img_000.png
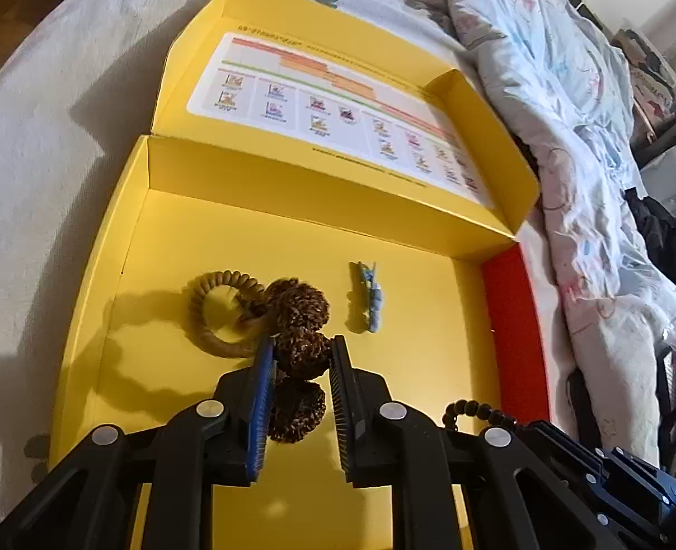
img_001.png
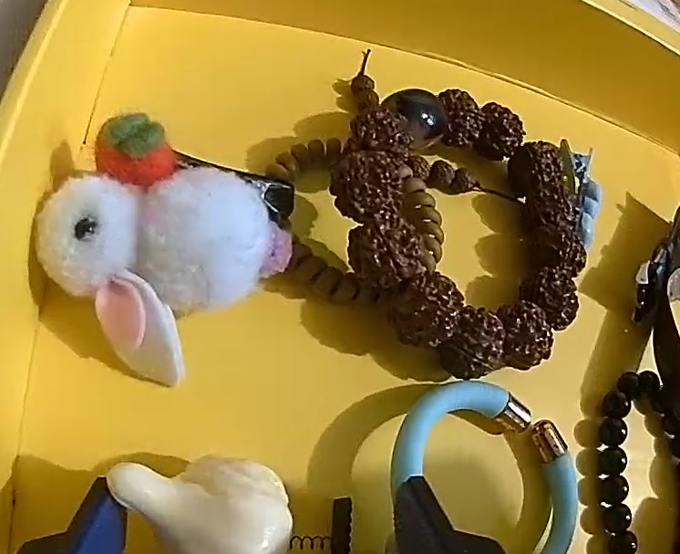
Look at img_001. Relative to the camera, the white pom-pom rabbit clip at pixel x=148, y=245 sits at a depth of 12.1 centimetres.
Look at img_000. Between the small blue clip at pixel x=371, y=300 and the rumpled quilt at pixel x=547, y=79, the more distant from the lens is the rumpled quilt.
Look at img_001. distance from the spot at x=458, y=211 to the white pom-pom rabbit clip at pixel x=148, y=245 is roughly 10.6 centimetres
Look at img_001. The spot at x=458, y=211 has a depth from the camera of 18.5 centimetres.
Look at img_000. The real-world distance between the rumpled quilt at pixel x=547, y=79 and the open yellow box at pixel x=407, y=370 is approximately 92.8 centimetres.
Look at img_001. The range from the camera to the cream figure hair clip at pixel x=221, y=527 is 9.7 centimetres.
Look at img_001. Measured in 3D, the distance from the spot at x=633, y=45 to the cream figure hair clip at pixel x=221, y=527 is 23.8 centimetres.
